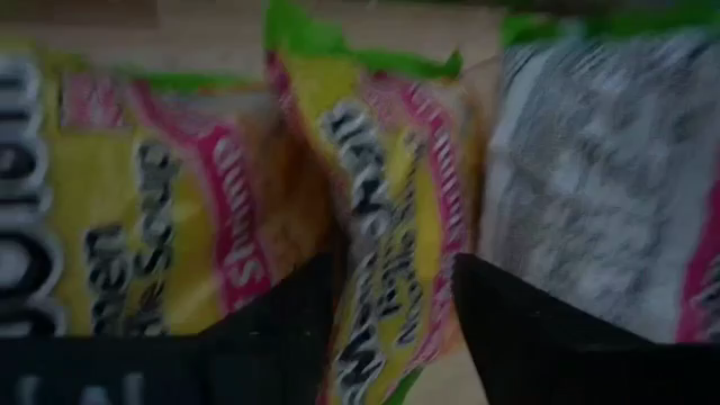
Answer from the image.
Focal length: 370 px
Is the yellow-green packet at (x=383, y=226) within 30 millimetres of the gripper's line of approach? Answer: Yes
